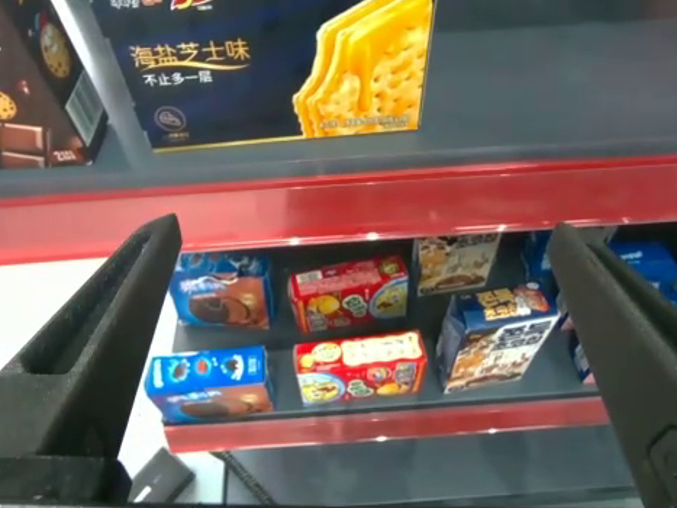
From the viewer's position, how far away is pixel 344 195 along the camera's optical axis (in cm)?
21.0

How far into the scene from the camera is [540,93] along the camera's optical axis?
0.824ft

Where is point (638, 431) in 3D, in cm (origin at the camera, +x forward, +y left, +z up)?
(8.9, -5.6, -3.3)

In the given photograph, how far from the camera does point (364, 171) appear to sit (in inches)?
8.27

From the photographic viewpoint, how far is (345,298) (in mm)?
499

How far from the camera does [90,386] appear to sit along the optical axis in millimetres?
78

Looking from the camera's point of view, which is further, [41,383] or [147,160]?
[147,160]

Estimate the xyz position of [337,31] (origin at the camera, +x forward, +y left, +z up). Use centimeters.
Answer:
(17.4, 0.0, 8.1)

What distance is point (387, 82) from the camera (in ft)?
0.638

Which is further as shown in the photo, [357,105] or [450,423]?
[450,423]

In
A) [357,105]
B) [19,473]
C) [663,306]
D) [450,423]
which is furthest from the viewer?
[450,423]

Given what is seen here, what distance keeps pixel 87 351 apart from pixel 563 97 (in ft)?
0.827

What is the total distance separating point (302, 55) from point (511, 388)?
465mm

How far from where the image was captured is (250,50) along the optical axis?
0.175 meters

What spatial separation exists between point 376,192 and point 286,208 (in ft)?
0.132

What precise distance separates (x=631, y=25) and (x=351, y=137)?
0.215 metres

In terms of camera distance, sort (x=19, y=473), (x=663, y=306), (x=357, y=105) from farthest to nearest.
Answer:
(x=357, y=105), (x=663, y=306), (x=19, y=473)

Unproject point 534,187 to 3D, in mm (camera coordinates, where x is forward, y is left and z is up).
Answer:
(223, -91, 31)

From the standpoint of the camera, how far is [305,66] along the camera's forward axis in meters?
0.183

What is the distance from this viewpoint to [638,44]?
28.7 cm

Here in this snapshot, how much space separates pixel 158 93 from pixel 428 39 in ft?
0.351

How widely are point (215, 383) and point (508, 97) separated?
35.8cm

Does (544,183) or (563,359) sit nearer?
(544,183)
